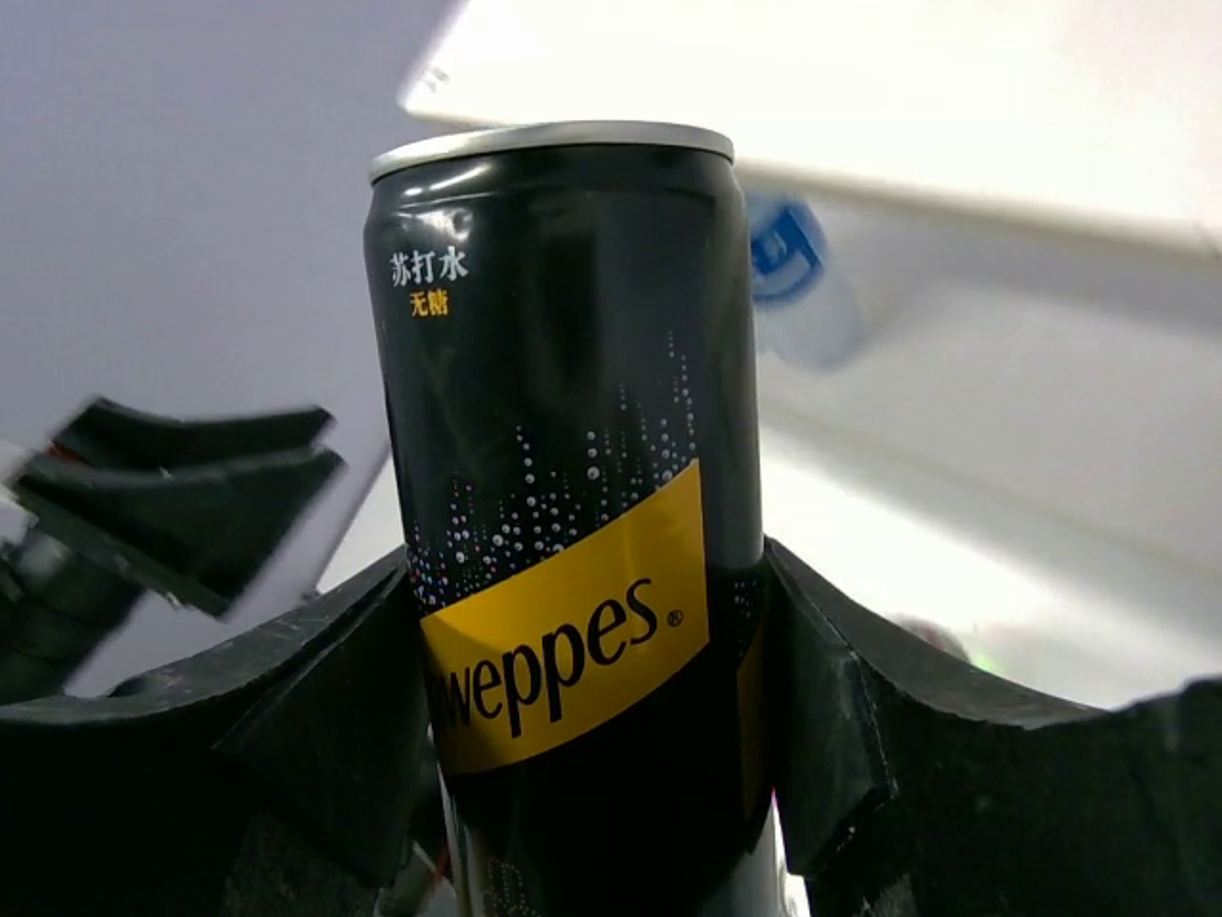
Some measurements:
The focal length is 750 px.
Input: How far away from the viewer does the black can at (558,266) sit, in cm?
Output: About 8.9 centimetres from the camera.
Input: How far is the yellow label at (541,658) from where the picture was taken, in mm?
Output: Its depth is about 99 millimetres.
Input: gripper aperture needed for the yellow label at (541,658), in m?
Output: It's about 0.023 metres across.
